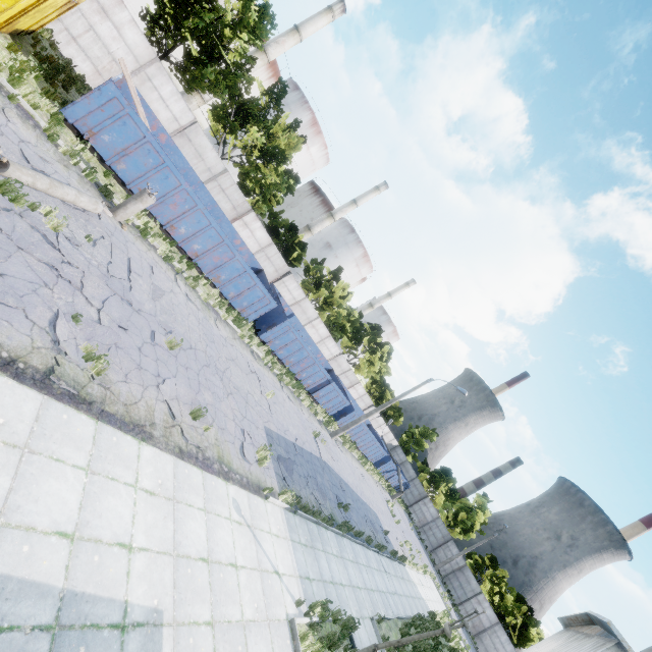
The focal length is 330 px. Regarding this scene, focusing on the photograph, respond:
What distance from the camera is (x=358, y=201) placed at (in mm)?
58688

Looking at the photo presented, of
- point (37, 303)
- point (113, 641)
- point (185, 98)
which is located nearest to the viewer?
point (113, 641)

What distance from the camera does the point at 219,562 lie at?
6.92 m

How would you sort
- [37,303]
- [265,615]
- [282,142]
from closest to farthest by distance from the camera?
[37,303]
[265,615]
[282,142]

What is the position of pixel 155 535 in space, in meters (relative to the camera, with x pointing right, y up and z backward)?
(-3.05, -3.74, -5.82)

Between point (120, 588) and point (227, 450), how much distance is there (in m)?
4.94

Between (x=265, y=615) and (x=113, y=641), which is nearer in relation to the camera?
(x=113, y=641)

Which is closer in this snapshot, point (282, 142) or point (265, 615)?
point (265, 615)

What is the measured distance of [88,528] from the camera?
482cm

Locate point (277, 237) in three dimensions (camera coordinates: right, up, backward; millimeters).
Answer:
(-4050, 7374, -27281)

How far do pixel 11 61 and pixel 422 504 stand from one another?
55232mm

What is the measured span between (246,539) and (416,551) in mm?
33312

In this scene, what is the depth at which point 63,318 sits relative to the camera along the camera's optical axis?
6520mm

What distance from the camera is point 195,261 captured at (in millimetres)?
15883

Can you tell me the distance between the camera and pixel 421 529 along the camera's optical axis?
45.1 meters

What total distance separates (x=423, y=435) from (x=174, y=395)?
2041 inches

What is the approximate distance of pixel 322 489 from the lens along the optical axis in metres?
15.8

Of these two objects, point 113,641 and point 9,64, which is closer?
point 113,641

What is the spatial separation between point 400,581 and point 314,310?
67.8 feet

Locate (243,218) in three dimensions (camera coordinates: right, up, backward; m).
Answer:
(-5.64, 7.39, -22.42)

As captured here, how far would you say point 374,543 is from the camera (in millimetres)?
19844

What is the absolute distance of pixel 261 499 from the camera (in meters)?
10.0

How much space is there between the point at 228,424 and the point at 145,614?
592 cm
